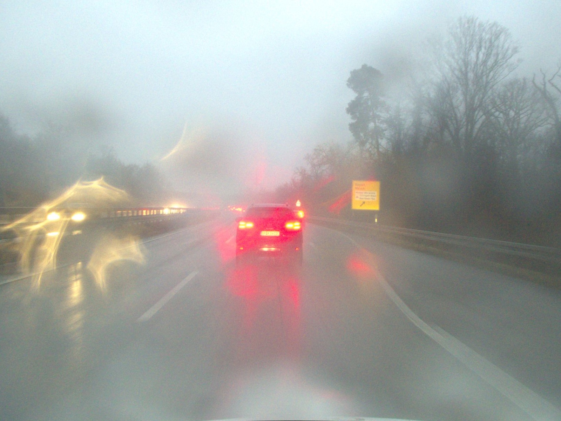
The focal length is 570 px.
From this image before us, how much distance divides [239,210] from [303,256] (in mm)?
1932

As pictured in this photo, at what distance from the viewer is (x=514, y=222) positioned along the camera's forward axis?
31.7m

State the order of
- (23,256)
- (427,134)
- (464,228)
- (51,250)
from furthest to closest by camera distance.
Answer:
(427,134) → (464,228) → (51,250) → (23,256)

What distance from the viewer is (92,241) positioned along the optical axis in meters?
21.2

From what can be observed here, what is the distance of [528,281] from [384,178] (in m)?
32.7

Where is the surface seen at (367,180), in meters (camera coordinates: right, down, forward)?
(6.97, -2.28, 45.16)

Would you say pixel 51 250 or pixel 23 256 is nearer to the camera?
pixel 23 256

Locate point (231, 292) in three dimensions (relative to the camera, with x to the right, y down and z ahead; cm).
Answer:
(-122, 194, 1408)

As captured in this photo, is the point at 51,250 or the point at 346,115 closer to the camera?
the point at 51,250

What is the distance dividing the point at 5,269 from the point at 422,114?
119 feet

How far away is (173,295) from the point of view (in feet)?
32.4

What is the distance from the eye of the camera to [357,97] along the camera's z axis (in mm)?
44476

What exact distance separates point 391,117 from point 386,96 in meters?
1.59

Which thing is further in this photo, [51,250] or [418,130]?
[418,130]

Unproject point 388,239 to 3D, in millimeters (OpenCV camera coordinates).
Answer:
(8597, 2233, 44892)

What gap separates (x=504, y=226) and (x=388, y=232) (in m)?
16.0

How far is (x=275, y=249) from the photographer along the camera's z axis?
14076 mm

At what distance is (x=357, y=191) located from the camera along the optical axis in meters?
45.2

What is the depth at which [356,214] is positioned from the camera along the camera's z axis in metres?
45.2

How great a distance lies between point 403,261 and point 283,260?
32.1 meters

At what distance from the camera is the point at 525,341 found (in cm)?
677

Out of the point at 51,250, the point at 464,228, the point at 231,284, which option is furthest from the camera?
the point at 464,228

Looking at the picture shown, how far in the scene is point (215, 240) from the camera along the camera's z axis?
1418 centimetres
